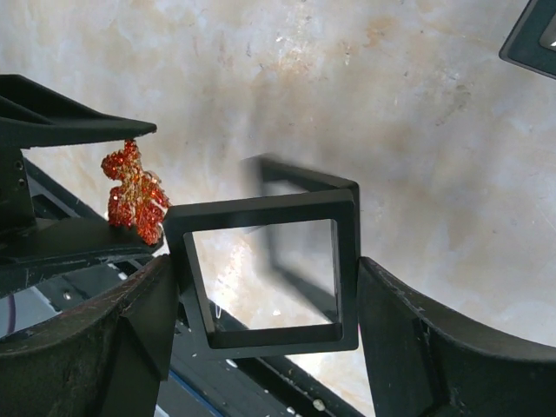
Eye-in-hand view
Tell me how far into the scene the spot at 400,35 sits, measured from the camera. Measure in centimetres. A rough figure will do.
Somewhere near 17 cm.
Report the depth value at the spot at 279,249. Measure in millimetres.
Estimated at 237 mm.
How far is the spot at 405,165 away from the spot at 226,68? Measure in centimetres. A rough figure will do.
Around 12 cm, point to point.
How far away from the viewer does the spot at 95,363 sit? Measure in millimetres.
The spot at 95,363 sits about 71 mm away.
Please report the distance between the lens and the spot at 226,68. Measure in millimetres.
218 mm or so.
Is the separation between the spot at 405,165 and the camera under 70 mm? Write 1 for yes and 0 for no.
0
